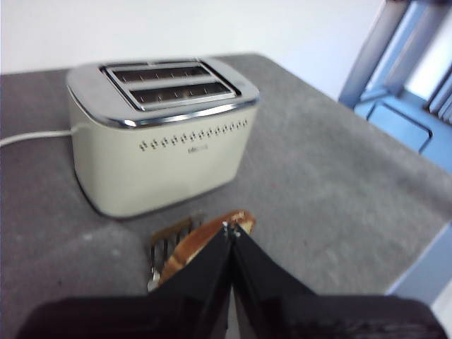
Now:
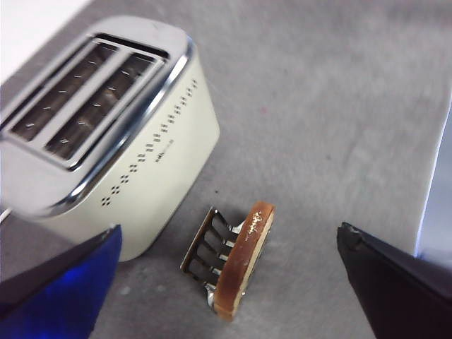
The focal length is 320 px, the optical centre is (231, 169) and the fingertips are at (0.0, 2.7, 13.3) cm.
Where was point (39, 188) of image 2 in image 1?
[111, 106]
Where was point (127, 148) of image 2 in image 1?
[181, 124]
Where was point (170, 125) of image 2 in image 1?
[213, 135]
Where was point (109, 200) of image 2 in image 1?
[145, 149]
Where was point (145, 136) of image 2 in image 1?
[196, 126]
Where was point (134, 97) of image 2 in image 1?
[204, 101]
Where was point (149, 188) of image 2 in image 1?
[170, 166]
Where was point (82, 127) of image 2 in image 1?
[156, 98]
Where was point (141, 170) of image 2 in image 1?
[176, 147]
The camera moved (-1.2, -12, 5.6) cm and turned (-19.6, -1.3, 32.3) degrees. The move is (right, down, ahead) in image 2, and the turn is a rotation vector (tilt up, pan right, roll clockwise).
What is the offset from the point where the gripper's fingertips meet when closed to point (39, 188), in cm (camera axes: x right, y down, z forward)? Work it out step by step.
Same point in image 1: (111, 106)
Lens distortion: small
Corrected for the turn = (111, 106) rotated by (19.6, 1.3, -32.3) degrees = (60, 71)
Shift in y = 71 - 188 = -117 px
Pixels from centre = 71 - 169 = -98 px
Depth = (focal length × move down - pixels from centre × move ahead) / shift = (320 × (-12) - (-98) × 5.6) / (-117) = (-3840 - (-548.8)) / (-117) = -3291.2 / (-117) = 28.1 cm
Right of the camera ≈ -16.7 cm
Down from the camera ≈ 1.7 cm
Offset = (right, down, depth) - fingertips = (-16.7, 1.7, 28.1) - (0.0, 2.7, 13.3) = (-16.7, -1.0, 14.8) cm
Would closing now pinch that exact spot? no
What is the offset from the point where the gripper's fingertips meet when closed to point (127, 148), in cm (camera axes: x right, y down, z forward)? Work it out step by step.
Same point in image 1: (181, 124)
Lens distortion: small
Corrected for the turn = (181, 124) rotated by (19.6, 1.3, -32.3) degrees = (134, 46)
Shift in y = 46 - 148 = -102 px
Pixels from centre = 46 - 169 = -123 px
Depth = (focal length × move down - pixels from centre × move ahead) / shift = (320 × (-12) - (-123) × 5.6) / (-102) = (-3840 - (-688.8)) / (-102) = -3151.2 / (-102) = 30.9 cm
Right of the camera = (x - centre x) × depth / focal length = (127 - 231) × 30.9 / 320 = -10.0 cm
Down from the camera = (y - centre y) × depth / focal length = (148 - 169) × 30.9 / 320 = -2.0 cm
Offset = (right, down, depth) - fingertips = (-10.0, -2.0, 30.9) - (0.0, 2.7, 13.3) = (-10.0, -4.7, 17.6) cm
Would closing now pinch that exact spot? no
